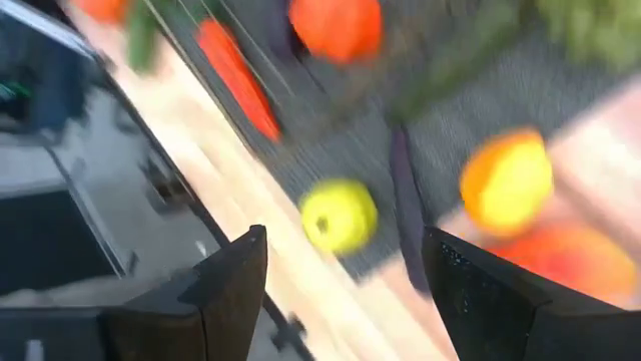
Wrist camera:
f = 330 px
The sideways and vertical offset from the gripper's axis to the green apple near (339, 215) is 1cm to the right and 7cm down.
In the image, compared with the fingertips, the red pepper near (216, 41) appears higher.
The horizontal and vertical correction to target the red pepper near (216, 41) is 12cm to the left and 8cm up.
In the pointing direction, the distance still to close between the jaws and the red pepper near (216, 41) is 30cm.
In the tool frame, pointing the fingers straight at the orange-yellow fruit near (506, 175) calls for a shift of 13cm to the right and 2cm down.
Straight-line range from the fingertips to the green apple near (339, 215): 18cm.
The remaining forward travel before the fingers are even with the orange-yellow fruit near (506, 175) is 13cm.
